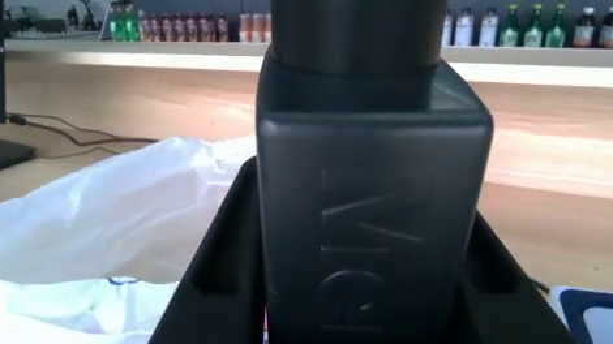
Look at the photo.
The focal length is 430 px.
is point (304, 74) closer than 4 centimeters to the camera
True or false?
False
Find out if the bottle at (464, 30) is farther than 400 centimeters from the camera
True or false?
False
What's the z-distance of point (395, 244) from the camera? Measure in cm. Roughly is fine. Tell me briefly.
Looks like 7 centimeters.
I need to know which is nearer the camera, point (247, 18) or point (534, 263). Answer in a sentence.
Point (534, 263) is in front.
how far is it point (224, 315) to the bottle at (464, 30)
Measure in cm. Roughly is fine. Answer in a sentence.
My estimate is 201 centimeters.
